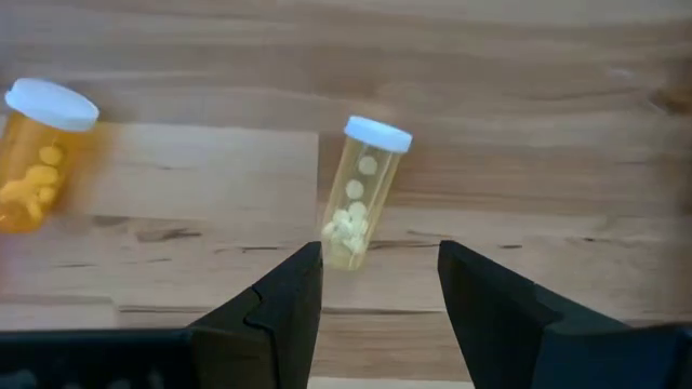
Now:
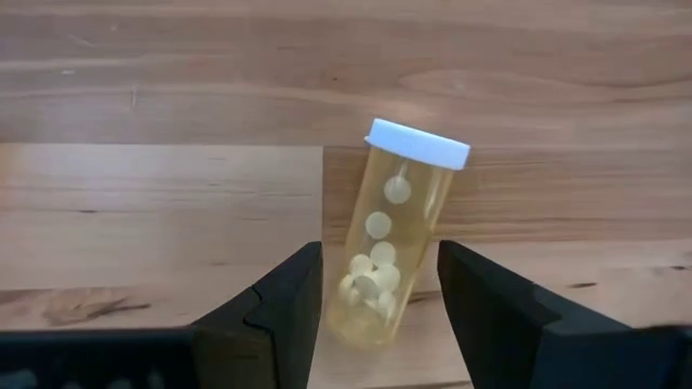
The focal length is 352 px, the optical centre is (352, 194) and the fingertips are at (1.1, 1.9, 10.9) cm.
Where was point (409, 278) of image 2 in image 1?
[372, 225]
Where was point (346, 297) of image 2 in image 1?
[330, 238]
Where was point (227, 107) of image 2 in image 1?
[256, 104]
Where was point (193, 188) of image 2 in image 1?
[232, 157]
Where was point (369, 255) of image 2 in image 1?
[347, 210]
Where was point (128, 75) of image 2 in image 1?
[196, 81]
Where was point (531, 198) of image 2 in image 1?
[467, 177]
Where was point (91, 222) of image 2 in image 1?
[167, 175]
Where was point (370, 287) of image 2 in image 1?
[346, 232]
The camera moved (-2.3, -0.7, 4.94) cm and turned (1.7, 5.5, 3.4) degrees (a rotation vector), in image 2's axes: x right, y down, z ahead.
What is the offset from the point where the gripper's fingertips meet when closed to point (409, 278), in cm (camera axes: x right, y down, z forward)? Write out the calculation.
Same point in image 1: (372, 225)
Lens distortion: small
Corrected for the turn = (372, 225) rotated by (-1.7, -5.5, -3.4) degrees = (340, 235)
Disparity in x = 340 - 409 = -69 px
Pixels from centre = 340 - 352 = -12 px
Depth = (focal length * move right - pixels from centre * move ahead) / disparity = (352 * (-2.3) - (-12) * 4.94) / (-69) = (-809.6 - (-59.28)) / (-69) = -750.32 / (-69) = 10.9 cm
Right of the camera = (x - centre x) * depth / focal length = (409 - 352) * 10.9 / 352 = 1.8 cm
Down from the camera = (y - centre y) * depth / focal length = (278 - 194) * 10.9 / 352 = 2.6 cm
Offset = (right, down, depth) - fingertips = (1.8, 2.6, 10.9) - (1.1, 1.9, 10.9) = (0.7, 0.7, 0.0) cm
Between the fingers? yes
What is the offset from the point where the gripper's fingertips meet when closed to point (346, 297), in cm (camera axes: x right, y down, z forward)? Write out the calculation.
Same point in image 1: (330, 238)
Lens distortion: small
Corrected for the turn = (330, 238) rotated by (-1.7, -5.5, -3.4) degrees = (299, 251)
Disparity in x = 299 - 346 = -47 px
Pixels from centre = 299 - 352 = -53 px
Depth = (focal length * move right - pixels from centre * move ahead) / disparity = (352 * (-2.3) - (-53) * 4.94) / (-47) = (-809.6 - (-261.82)) / (-47) = -547.78 / (-47) = 11.7 cm
Right of the camera = (x - centre x) * depth / focal length = (346 - 352) * 11.7 / 352 = -0.2 cm
Down from the camera = (y - centre y) * depth / focal length = (297 - 194) * 11.7 / 352 = 3.4 cm
Offset = (right, down, depth) - fingertips = (-0.2, 3.4, 11.7) - (1.1, 1.9, 10.9) = (-1.3, 1.5, 0.8) cm
Between the fingers? maybe
